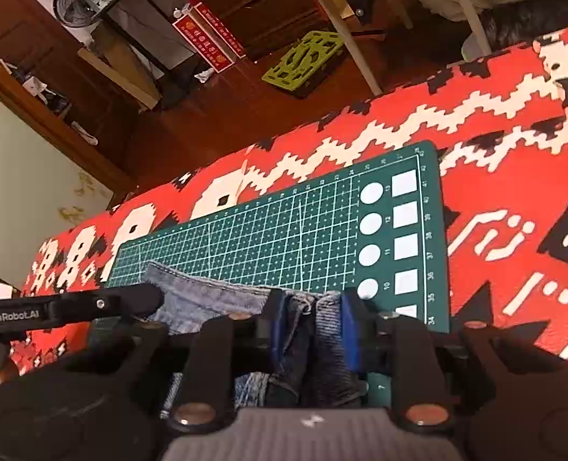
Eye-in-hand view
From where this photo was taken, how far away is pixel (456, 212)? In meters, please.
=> 0.163 meters
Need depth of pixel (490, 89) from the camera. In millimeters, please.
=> 184 millimeters
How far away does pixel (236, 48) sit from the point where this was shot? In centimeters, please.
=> 182.7 centimeters
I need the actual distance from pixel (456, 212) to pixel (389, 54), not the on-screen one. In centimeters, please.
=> 112.1 centimeters
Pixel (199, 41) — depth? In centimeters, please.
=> 180.4 centimeters
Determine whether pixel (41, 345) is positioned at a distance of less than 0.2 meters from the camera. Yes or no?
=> no
